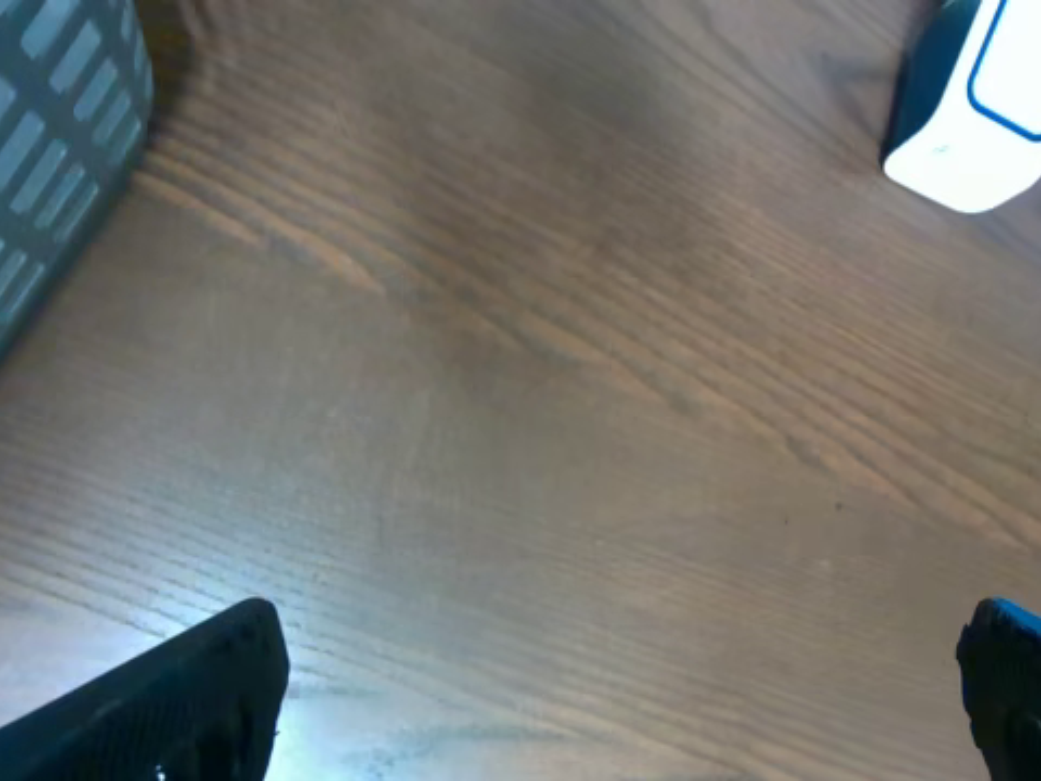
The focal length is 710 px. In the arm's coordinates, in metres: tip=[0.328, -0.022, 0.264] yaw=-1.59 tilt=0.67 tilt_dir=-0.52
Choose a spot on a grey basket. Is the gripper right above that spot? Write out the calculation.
Grey basket: at (35, 79)
Where the gripper would land: (415, 517)
Gap right in the picture: about -0.125 m
Gap up in the picture: about 0.134 m
Picture right, in the arm's axes = (cos(yaw), sin(yaw)) = (cos(-1.59), sin(-1.59)) = (-0.019, -1.000)
Picture up, in the arm's axes = (-sin(yaw), cos(yaw)) = (1.000, -0.019)
Move = gap right * picture right + gap up * picture up = -0.125 * (-0.019, -1.000) + 0.134 * (1.000, -0.019) = (0.136, 0.122) m
Target = tip + move = (0.328, -0.022) + (0.136, 0.122) = (0.464, 0.100) m
Length of the move = sqrt(0.136^2 + 0.122^2) = 0.183 m
Lined up (within 0.02 m)? 0.183 >= 0.02, so no
